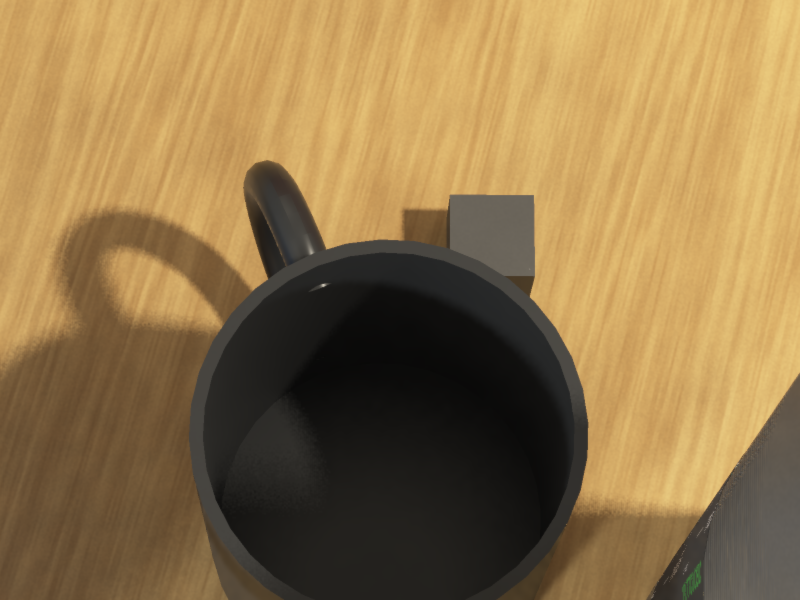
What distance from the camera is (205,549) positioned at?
26.90 inches

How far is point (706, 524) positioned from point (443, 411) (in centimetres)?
15.9

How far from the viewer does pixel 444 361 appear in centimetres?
67.8

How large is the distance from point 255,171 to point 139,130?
0.092 meters

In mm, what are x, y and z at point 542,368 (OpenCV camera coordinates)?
(32, 15, 614)

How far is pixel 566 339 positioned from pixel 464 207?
0.147ft

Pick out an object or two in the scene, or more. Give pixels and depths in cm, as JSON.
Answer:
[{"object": "block", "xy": [495, 233], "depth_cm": 68.5}]

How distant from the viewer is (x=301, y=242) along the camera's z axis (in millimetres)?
612

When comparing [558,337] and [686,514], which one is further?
[686,514]

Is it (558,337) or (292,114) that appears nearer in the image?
(558,337)

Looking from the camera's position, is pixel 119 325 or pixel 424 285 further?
pixel 119 325

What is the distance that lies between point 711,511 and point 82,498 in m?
0.203

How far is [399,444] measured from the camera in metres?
0.688

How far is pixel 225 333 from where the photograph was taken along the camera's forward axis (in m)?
0.592

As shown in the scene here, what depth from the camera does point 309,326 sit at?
2.105 ft

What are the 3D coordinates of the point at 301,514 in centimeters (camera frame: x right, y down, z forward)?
(-2.5, 5.4, 68.2)

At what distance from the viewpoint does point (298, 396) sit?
2.265 ft

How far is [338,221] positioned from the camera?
0.707 metres
